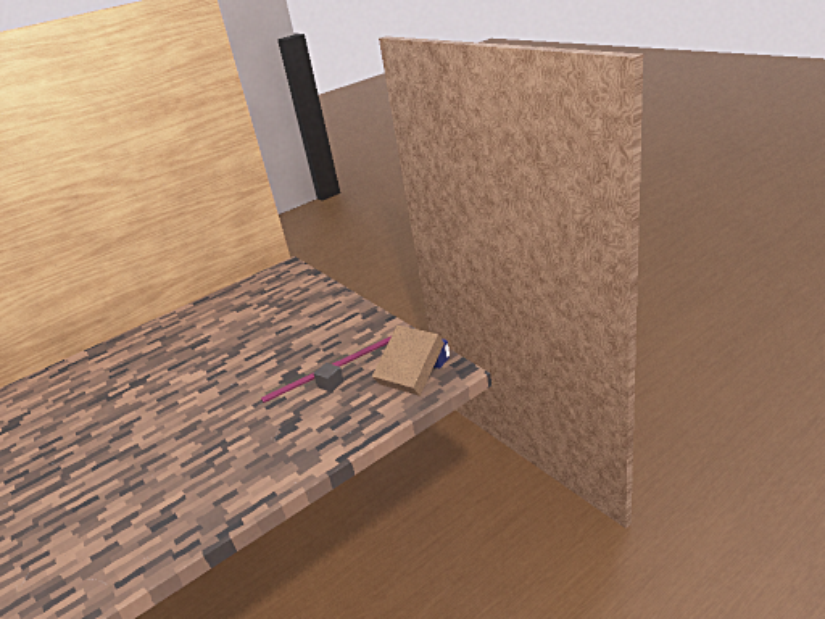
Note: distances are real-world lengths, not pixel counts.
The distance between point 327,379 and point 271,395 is 0.11 m.
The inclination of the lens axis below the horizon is 31°.
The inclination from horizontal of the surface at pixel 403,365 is 26°.
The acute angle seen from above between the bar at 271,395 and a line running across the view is 32°.
